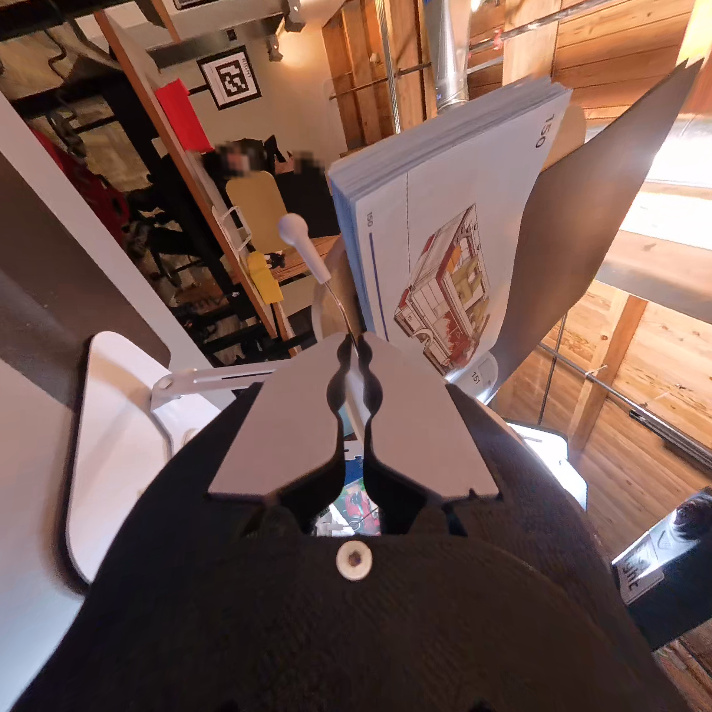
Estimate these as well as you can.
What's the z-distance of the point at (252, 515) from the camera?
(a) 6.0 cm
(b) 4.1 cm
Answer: a
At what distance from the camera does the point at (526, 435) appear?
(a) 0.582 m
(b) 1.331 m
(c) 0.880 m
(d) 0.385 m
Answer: a
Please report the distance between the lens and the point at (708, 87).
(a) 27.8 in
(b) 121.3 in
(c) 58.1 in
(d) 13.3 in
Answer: c
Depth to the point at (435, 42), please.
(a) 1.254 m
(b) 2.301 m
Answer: b
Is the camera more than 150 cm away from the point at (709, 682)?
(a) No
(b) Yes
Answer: b
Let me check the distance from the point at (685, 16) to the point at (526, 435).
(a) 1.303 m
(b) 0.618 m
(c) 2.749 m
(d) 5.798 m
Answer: c
